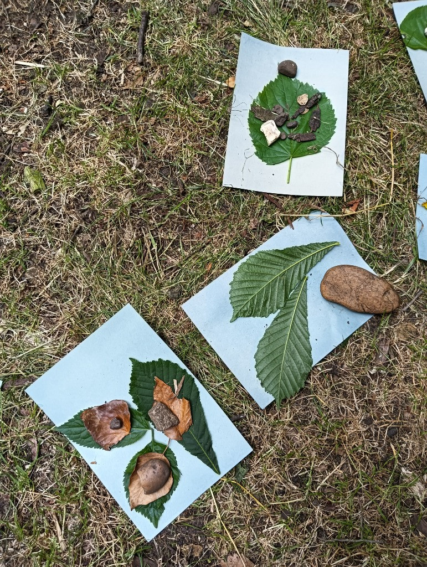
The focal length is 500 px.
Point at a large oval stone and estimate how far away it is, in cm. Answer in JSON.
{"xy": [359, 290], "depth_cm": 53.8}
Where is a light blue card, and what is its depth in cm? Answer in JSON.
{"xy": [111, 382], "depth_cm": 55.7}
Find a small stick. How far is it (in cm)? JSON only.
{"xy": [142, 37], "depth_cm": 58.2}
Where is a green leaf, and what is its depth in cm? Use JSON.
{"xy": [286, 348], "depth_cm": 55.0}
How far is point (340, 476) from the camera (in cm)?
54.2
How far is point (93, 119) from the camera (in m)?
0.580
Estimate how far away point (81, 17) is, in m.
0.588
